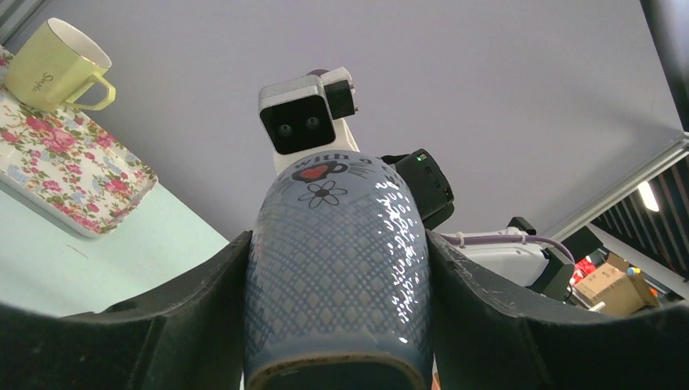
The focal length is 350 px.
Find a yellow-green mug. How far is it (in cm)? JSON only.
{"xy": [61, 62], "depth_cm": 45.4}
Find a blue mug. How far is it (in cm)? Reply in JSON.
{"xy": [338, 298], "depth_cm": 8.3}
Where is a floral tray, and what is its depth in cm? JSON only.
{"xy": [67, 166], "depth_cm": 46.8}
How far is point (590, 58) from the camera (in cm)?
72.4
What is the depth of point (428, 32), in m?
0.655
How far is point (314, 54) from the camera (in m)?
0.640
